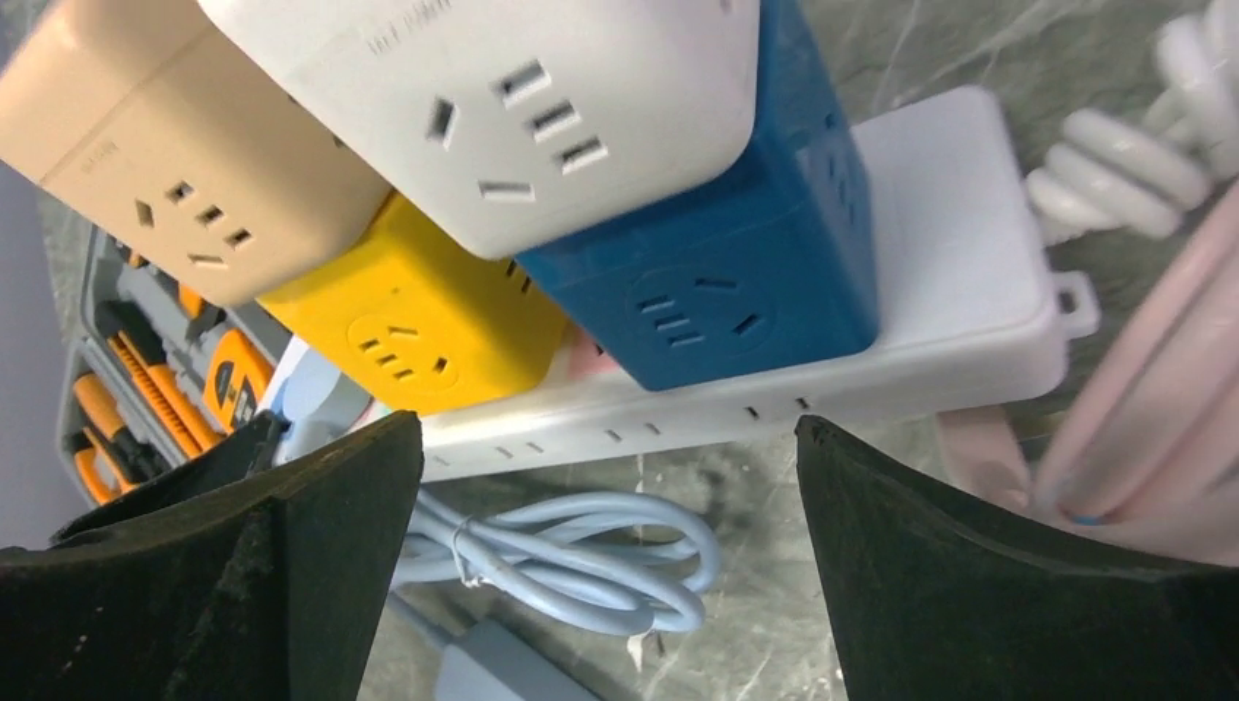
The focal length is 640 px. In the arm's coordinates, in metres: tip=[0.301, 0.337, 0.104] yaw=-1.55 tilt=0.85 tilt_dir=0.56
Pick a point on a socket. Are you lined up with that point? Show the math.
Socket: at (544, 113)
Going straight down, the gripper lands at: (631, 415)
Gap right in the picture ≈ 0.023 m, ignoring height (the point only appears left of the landing spot because of the viewpoint)
Gap up in the picture ≈ 0.061 m
Picture right, in the arm's axes = (cos(yaw), sin(yaw)) = (cos(-1.55), sin(-1.55)) = (0.021, -1.000)
Picture up, in the arm's axes = (-sin(yaw), cos(yaw)) = (1.000, 0.021)
Move = gap right × picture right + gap up × picture up = 0.023 × (0.021, -1.000) + 0.061 × (1.000, 0.021) = (0.061, -0.022) m
New position = tip + move = (0.301, 0.337) + (0.061, -0.022) = (0.362, 0.315) m
Distance to move = √(0.061² + (-0.022)²) = 0.065 m
Lined up (within 0.02 m)? 0.065 ≥ 0.02, so no
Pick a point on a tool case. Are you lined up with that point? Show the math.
Tool case: at (114, 281)
Going straight down, the gripper lands at: (631, 415)
Gap right in the picture ≈ -0.425 m
Gap up in the picture ≈ 0.020 m
Picture right, in the arm's axes = (cos(yaw), sin(yaw)) = (cos(-1.55), sin(-1.55)) = (0.021, -1.000)
Picture up, in the arm's axes = (-sin(yaw), cos(yaw)) = (1.000, 0.021)
Move = gap right × picture right + gap up × picture up = -0.425 × (0.021, -1.000) + 0.020 × (1.000, 0.021) = (0.011, 0.425) m
New position = tip + move = (0.301, 0.337) + (0.011, 0.425) = (0.312, 0.762) m
Distance to move = √(0.011² + 0.425²) = 0.425 m
Lined up (within 0.02 m)? 0.425 ≥ 0.02, so no
